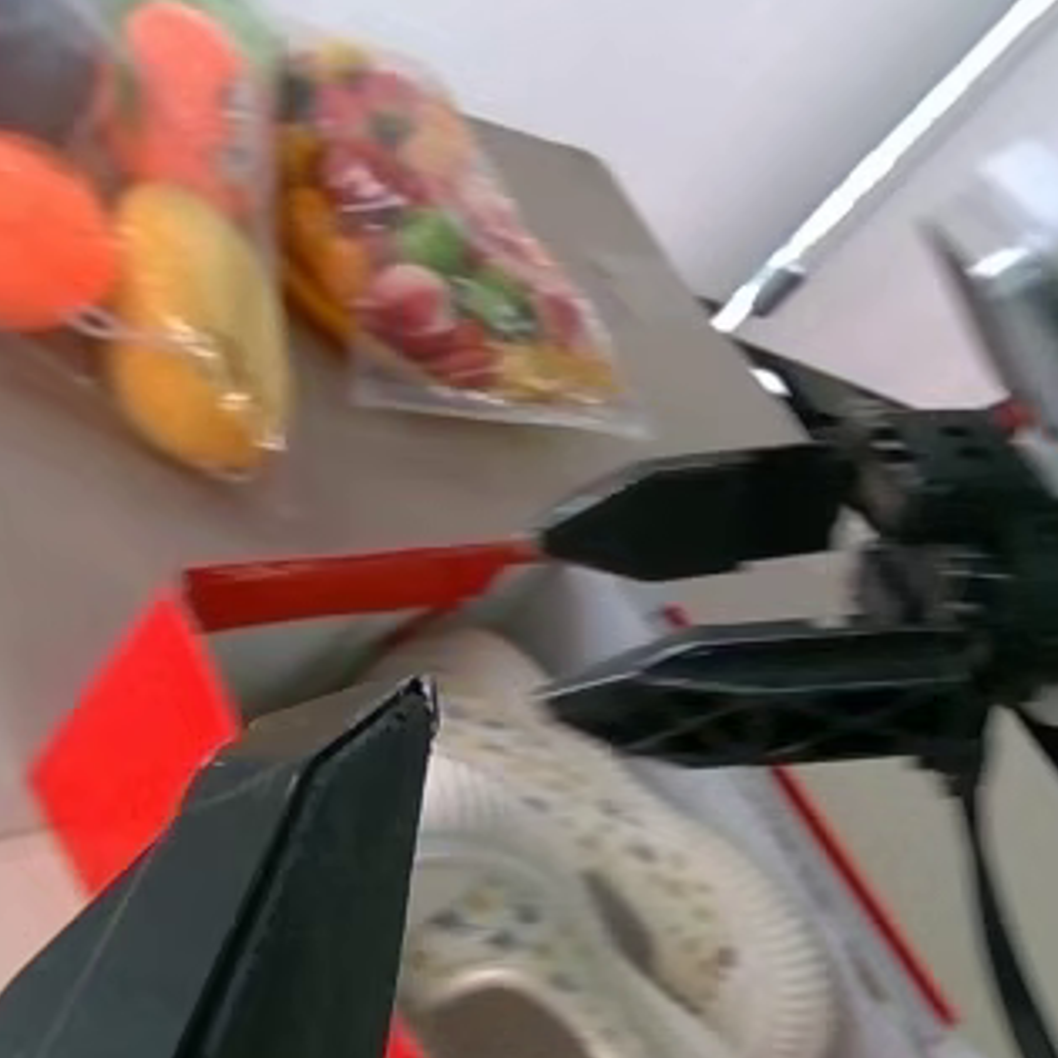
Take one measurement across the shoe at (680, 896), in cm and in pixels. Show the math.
Real size ~ 15.3 cm
Edges: (434, 635), (825, 1050)
Size in the image = sqrt((825 - 434)**2 + (1050 - 635)**2) = 570 px
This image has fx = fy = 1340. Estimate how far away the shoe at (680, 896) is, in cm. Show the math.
Depth = focal length * real size / size in the image = 1340 * 15.3 / 570 = 36.0 cm
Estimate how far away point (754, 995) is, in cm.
33.9
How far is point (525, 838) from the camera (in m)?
0.315
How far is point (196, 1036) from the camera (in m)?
0.063
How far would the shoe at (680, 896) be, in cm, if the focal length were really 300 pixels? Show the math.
Depth = focal length * real size / size in the image = 300 * 15.3 / 570 = 8.1 cm
